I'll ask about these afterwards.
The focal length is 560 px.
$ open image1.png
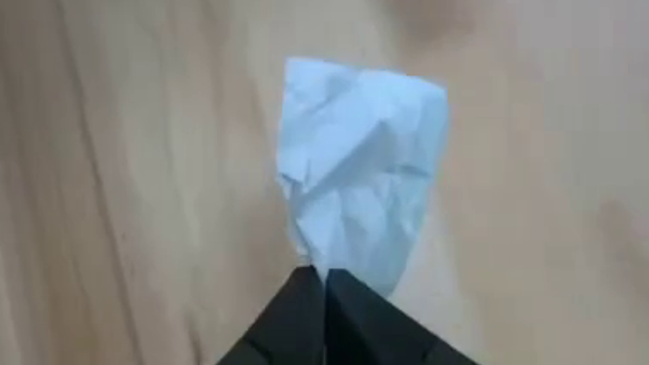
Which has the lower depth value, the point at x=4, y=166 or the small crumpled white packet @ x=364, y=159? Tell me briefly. The small crumpled white packet @ x=364, y=159 is the nearer one.
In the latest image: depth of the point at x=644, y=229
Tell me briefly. The point at x=644, y=229 sits about 18 centimeters away.
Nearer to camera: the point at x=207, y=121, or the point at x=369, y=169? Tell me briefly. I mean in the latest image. The point at x=369, y=169, I think.
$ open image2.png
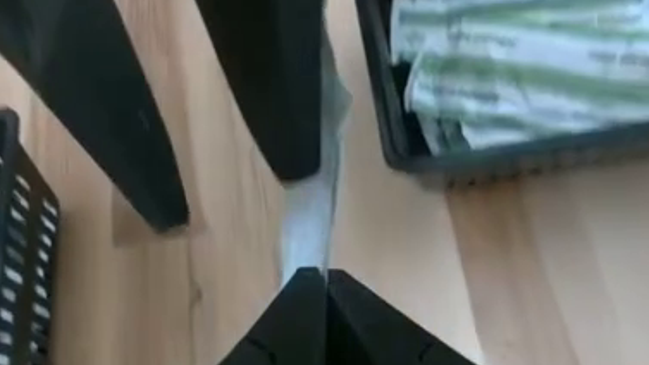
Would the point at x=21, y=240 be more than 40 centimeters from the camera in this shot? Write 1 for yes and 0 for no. 0
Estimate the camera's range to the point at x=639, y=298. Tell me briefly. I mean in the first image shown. Maybe 18 centimeters.
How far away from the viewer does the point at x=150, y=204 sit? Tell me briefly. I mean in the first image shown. That's 16 centimeters.
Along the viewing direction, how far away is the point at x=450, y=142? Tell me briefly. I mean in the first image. Approximately 18 centimeters.
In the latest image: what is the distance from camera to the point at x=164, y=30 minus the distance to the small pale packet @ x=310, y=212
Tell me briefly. 12 centimeters farther.
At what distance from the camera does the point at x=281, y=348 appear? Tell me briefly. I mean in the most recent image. I'd say 7 centimeters.
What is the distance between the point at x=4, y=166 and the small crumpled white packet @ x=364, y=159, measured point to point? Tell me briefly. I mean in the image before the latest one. 11 centimeters
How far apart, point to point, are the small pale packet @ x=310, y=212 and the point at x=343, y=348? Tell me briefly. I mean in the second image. Close to 6 centimeters.
